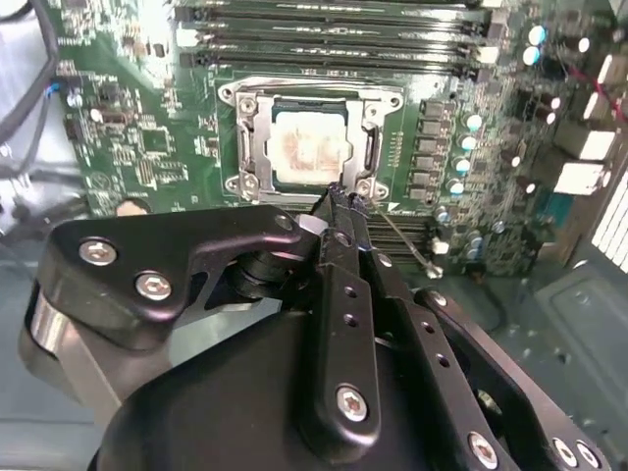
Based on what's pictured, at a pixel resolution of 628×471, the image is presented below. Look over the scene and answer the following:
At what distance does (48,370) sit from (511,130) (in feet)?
0.789

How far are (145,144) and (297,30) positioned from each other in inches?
4.37

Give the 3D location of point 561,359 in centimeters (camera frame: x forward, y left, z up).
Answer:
(19.9, -12.9, -6.5)

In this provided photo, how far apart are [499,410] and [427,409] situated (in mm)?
34

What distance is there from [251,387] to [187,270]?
0.087 ft

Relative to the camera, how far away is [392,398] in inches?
2.99

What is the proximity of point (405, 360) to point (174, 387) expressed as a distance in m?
0.050

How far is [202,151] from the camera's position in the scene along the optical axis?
23.5 cm

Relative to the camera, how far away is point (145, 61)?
209 millimetres

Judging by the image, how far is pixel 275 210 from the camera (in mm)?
115

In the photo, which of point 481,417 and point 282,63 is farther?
point 282,63

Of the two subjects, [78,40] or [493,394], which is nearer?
[493,394]

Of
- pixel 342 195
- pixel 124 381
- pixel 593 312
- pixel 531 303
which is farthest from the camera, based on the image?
pixel 531 303

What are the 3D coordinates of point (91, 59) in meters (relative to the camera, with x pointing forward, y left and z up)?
(0.209, 0.119, 0.095)

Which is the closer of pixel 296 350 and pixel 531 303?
pixel 296 350

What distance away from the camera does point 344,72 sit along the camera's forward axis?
20.9cm

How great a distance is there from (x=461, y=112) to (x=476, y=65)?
30mm

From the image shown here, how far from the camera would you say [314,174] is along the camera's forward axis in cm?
23.2

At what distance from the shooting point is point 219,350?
7.0 centimetres

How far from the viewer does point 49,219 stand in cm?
27.0

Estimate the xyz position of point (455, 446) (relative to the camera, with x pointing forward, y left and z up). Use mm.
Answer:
(63, -24, -35)

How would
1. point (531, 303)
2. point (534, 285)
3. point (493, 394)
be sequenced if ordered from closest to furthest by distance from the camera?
point (493, 394) → point (531, 303) → point (534, 285)

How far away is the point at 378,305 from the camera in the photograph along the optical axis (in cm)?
10.7
